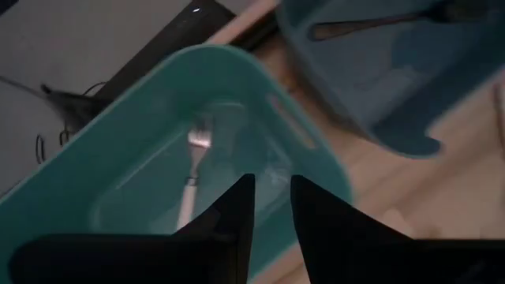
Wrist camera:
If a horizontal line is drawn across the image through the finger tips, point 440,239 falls below it.
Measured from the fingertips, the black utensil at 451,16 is 33.3 cm away.
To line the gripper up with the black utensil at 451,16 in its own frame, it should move 21.9 cm to the right and 9.5 cm up.
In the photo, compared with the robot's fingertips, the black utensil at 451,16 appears higher.
